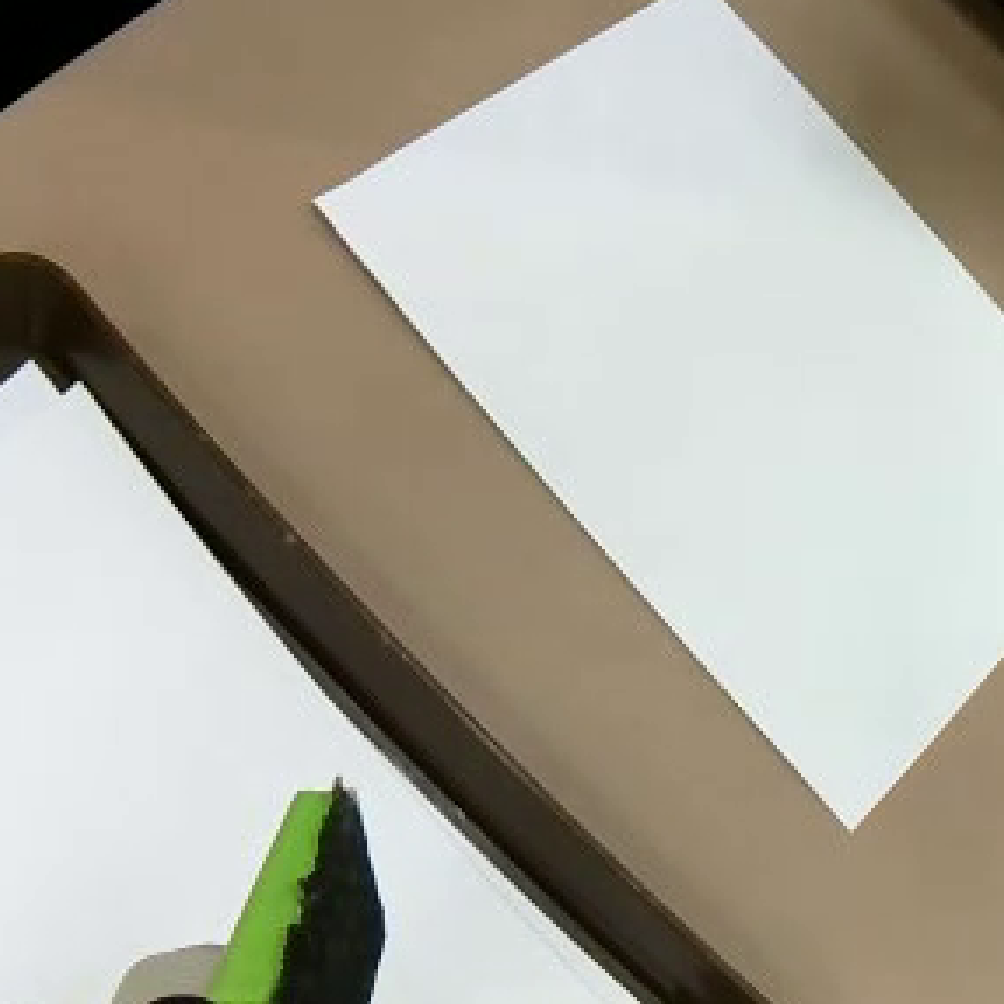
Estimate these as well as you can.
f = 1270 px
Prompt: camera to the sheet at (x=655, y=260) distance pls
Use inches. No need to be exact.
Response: 19 in

